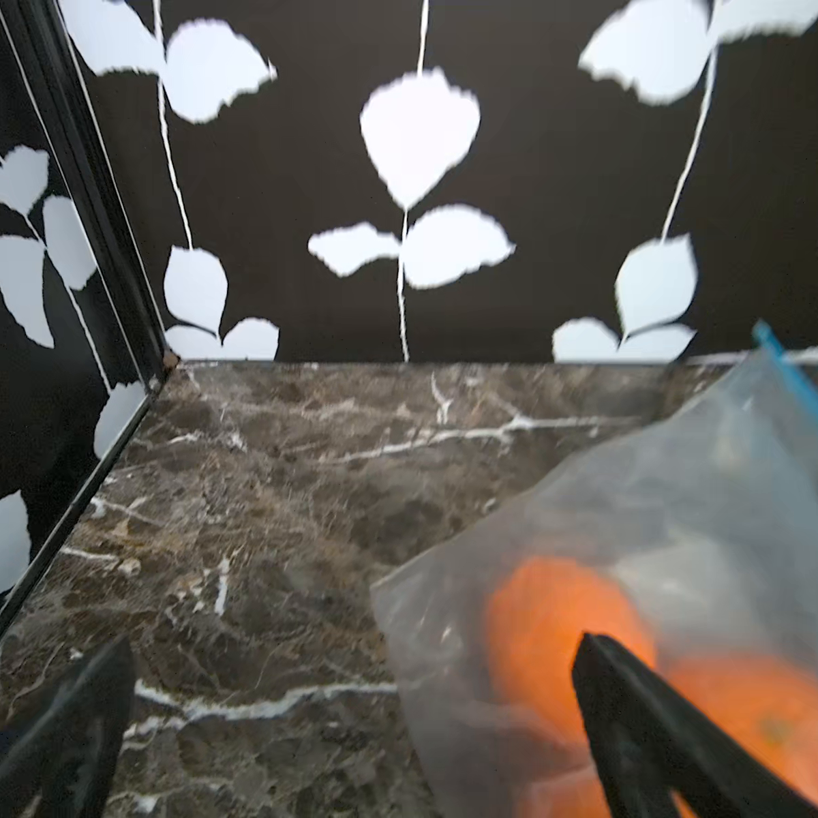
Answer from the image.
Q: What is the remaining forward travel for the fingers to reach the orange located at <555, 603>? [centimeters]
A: 9.3 centimeters
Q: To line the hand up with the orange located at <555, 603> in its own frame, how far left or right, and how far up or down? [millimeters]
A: Right 101 millimeters / down 95 millimeters
